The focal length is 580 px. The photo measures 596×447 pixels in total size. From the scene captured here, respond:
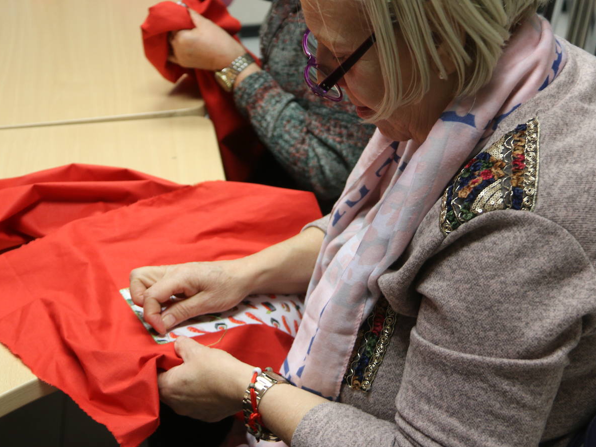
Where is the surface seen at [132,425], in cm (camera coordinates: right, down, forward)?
(-22, 26, 75)

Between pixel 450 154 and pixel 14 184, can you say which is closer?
pixel 450 154

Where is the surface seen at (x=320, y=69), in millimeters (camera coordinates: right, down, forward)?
(29, -200, 748)

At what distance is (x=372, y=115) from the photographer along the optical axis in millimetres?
790

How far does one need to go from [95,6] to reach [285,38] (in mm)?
941

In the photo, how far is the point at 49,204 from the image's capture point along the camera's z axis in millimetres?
1028

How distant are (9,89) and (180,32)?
48 centimetres

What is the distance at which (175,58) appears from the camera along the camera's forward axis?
1.40 m

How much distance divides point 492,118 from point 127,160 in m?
0.80

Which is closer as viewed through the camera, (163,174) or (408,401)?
(408,401)

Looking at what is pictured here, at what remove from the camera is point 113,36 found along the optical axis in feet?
5.73

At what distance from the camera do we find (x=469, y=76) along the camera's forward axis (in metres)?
0.65

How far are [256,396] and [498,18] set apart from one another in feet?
1.80

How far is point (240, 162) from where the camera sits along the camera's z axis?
1.49 meters

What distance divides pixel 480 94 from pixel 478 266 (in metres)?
0.21

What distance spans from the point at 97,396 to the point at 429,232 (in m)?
0.49

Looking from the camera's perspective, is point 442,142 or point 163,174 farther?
point 163,174

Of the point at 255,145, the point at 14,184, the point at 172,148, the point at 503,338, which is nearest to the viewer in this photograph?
the point at 503,338

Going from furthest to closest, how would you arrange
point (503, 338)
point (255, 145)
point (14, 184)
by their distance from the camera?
point (255, 145) → point (14, 184) → point (503, 338)

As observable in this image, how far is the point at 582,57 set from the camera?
2.34ft

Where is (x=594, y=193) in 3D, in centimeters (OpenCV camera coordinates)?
(28, -3, 56)

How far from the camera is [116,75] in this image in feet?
5.00

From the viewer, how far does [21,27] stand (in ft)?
5.80
